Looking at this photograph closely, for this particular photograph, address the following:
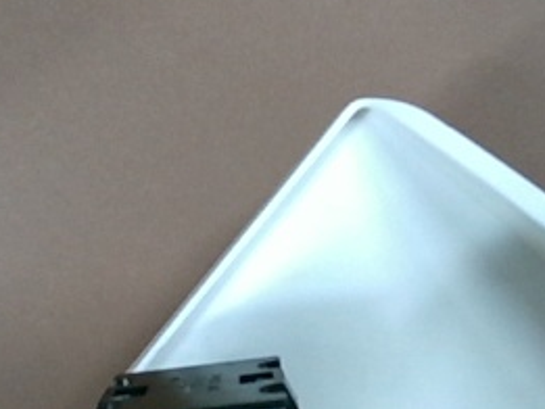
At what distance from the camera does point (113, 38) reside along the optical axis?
0.802ft

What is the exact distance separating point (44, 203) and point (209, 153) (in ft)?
0.173

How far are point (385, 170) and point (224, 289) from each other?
0.196 ft

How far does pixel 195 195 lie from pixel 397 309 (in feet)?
0.232

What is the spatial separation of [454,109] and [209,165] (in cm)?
7.8

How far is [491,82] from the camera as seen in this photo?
0.251 m

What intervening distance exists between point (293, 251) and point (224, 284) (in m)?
0.023

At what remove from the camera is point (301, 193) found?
24.0 centimetres

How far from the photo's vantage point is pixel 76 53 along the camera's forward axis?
0.800ft

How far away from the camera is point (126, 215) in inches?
9.81

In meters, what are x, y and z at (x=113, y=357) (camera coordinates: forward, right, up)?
(0.251, -0.050, -0.048)

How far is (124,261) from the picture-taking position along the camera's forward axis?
250mm

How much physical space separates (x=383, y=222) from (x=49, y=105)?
106mm

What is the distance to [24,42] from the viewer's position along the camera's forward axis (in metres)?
0.242

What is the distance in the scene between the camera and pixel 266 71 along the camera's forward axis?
0.248m

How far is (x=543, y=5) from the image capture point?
24.8 cm

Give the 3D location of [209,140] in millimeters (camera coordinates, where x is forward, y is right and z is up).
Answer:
(250, -19, 20)

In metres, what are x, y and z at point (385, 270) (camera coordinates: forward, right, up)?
(0.238, 0.033, -0.019)
